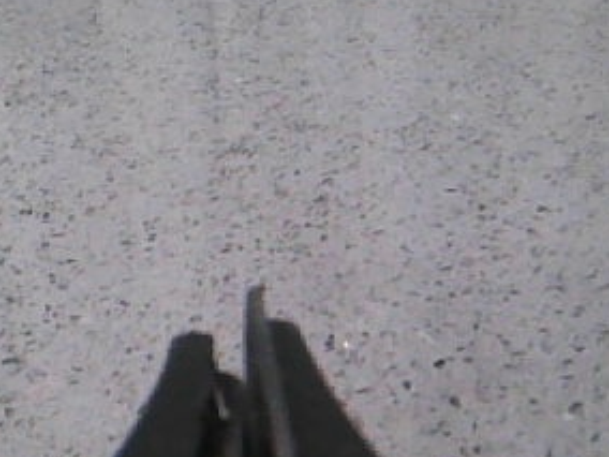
Query: Is the spot at [266, 406] further back in the scene than the spot at [348, 228]?
Result: No.
Query: Which one is more distant from the lens: the spot at [511, 269] or the spot at [554, 13]?
Result: The spot at [554, 13].
Query: From the camera, how far is the spot at [170, 282]? No need to be exact.
Result: Roughly 26 cm.
Query: Does the spot at [78, 314] or the spot at [296, 372] sit farther from the camera?
Result: The spot at [78, 314].
Query: How far off is the spot at [296, 372] from the spot at [170, 282]? No need to be exact.
Result: Roughly 16 cm.
